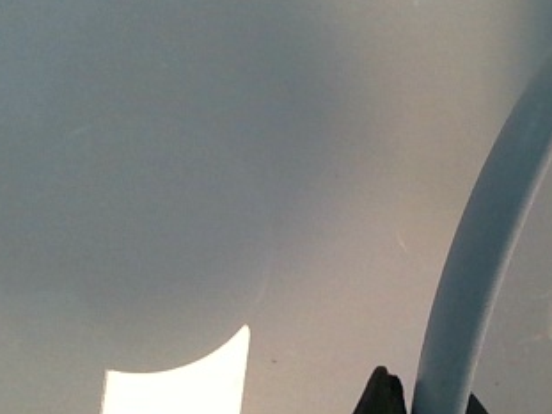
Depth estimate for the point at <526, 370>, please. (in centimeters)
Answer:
around 11.4 centimeters
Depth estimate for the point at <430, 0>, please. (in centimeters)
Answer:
around 34.3 centimeters
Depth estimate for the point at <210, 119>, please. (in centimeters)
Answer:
around 30.1 centimeters
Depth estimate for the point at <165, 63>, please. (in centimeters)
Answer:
around 29.3 centimeters
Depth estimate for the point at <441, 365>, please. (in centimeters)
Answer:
around 8.3 centimeters
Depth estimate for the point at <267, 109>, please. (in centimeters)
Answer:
around 31.1 centimeters
